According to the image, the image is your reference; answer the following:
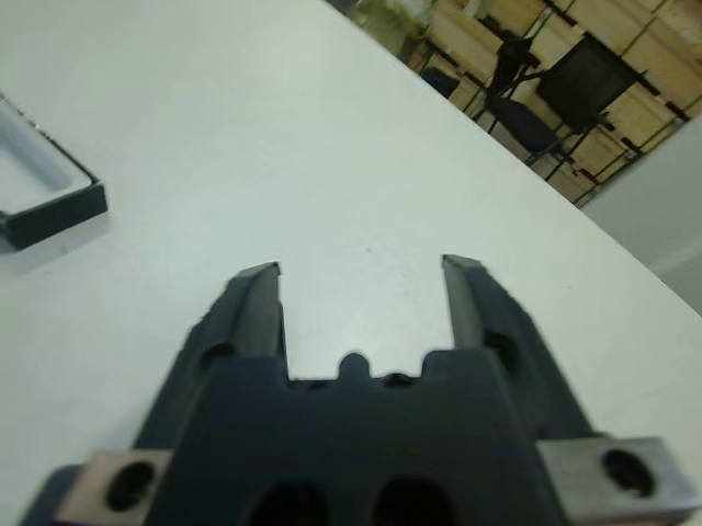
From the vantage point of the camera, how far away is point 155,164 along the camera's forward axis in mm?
219

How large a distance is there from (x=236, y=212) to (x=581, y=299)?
0.38 metres

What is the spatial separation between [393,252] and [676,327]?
487mm

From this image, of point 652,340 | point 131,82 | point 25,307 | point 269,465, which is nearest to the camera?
point 269,465

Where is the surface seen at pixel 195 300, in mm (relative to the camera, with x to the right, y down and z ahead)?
(-93, 11, 181)

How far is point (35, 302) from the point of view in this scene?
0.15 meters

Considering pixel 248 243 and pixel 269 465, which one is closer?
pixel 269 465

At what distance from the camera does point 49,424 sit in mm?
127

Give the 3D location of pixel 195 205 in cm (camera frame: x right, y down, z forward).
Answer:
(-11.0, -5.0, 21.5)

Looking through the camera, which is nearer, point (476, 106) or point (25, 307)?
point (25, 307)

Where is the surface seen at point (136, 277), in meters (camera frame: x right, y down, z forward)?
(-0.121, -0.002, 0.174)

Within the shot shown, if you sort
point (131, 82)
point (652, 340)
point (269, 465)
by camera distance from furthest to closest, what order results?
point (652, 340) > point (131, 82) > point (269, 465)

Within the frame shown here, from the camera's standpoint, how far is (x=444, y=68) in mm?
2154

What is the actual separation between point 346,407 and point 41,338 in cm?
16.5

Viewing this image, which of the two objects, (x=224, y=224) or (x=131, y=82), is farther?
(x=131, y=82)

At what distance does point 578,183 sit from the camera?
217.9 centimetres

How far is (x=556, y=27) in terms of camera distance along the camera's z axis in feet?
6.21

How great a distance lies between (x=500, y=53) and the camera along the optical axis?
1.73 m

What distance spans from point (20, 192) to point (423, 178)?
0.33 metres

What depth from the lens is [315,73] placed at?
0.40 meters

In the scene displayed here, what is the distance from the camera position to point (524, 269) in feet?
1.18

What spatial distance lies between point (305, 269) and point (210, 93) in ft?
0.64

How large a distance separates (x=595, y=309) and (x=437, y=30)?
237.9 centimetres
